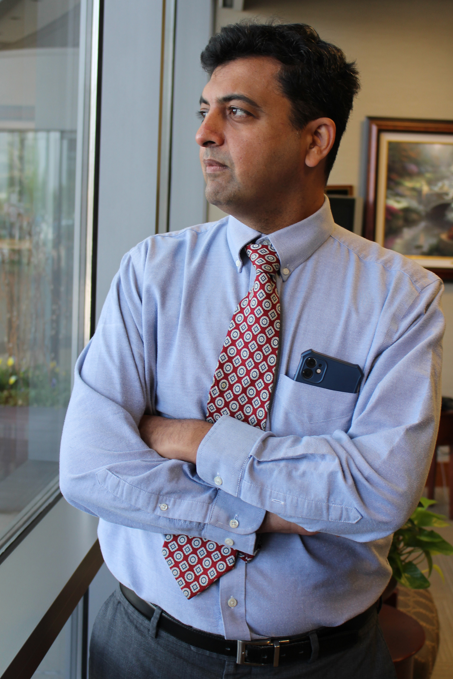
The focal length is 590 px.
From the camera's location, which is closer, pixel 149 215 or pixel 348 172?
pixel 149 215

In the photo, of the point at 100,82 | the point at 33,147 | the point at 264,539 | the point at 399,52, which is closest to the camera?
the point at 264,539

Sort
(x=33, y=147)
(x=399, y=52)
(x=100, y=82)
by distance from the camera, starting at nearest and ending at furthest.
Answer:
(x=33, y=147), (x=100, y=82), (x=399, y=52)

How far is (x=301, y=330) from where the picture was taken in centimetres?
115

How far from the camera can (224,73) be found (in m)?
1.18

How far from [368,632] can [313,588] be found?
0.66 feet

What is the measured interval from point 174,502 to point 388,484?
0.36 meters

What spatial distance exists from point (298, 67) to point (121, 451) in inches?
32.2

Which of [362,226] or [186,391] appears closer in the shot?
[186,391]

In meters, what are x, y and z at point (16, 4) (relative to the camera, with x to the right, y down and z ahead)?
(-0.41, -0.66, 1.16)

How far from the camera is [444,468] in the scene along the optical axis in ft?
14.7

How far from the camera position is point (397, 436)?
1.02 m

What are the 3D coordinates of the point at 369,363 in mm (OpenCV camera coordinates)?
(270, 45, 1118)

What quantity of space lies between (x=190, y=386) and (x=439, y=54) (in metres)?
3.97

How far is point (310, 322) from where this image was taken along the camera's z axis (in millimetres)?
1148

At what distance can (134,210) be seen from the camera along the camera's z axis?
1.82 m

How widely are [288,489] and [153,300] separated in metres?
0.45

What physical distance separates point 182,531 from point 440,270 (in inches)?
148

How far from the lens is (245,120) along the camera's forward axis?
3.80 feet

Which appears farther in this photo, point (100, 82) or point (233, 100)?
point (100, 82)

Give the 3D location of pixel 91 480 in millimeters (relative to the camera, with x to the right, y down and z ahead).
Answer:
(-232, 244, 1036)

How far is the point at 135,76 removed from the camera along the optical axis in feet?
5.82

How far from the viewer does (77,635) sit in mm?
1815
